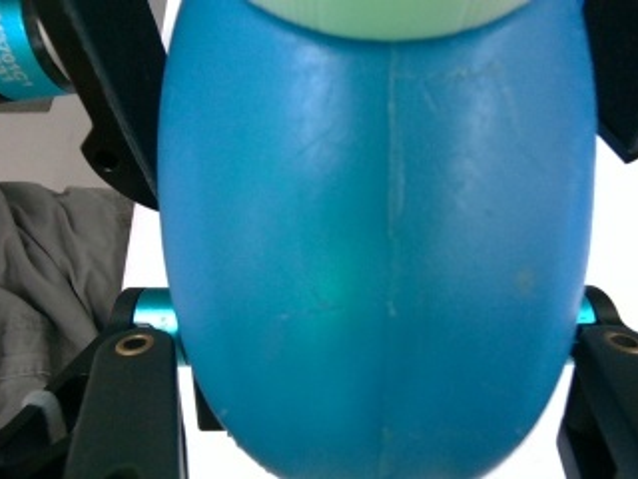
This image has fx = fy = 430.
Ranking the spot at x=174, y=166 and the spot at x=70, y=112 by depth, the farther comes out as the spot at x=70, y=112.
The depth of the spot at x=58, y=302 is 33.7 cm.
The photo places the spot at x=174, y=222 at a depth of 6.4 cm.
